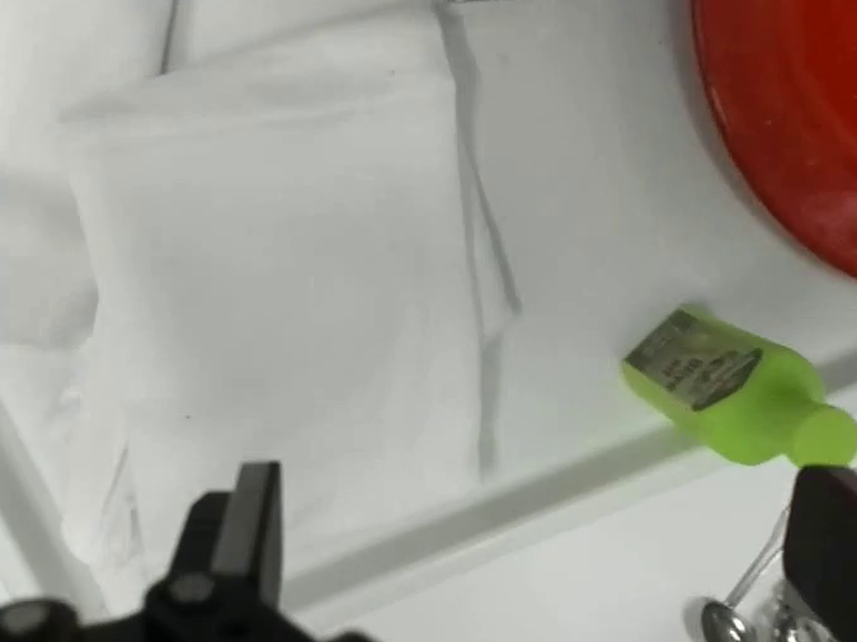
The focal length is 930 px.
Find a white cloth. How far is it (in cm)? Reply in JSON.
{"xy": [278, 187], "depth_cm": 32.9}
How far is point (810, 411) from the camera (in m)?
0.281
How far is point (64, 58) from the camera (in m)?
0.312
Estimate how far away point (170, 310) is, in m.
0.329
